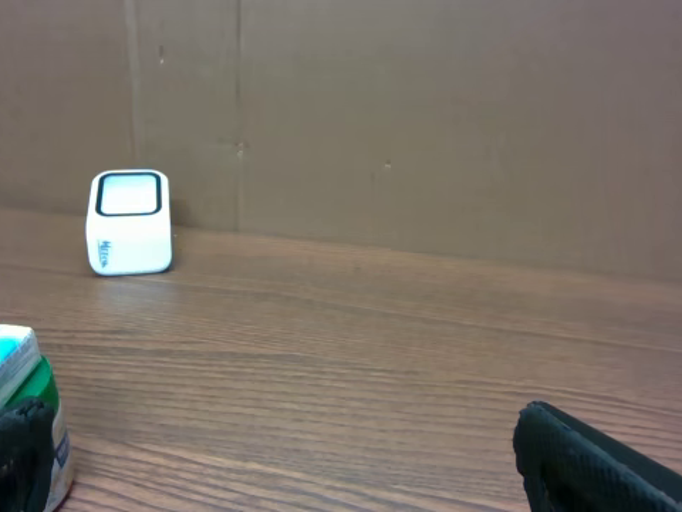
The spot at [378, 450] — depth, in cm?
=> 32.3 cm
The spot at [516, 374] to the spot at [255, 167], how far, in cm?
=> 39.2 cm
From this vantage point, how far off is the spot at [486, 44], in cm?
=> 52.1 cm
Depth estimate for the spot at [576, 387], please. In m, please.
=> 0.409 m
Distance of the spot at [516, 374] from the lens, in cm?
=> 41.6 cm
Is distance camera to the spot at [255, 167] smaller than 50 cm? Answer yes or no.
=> no
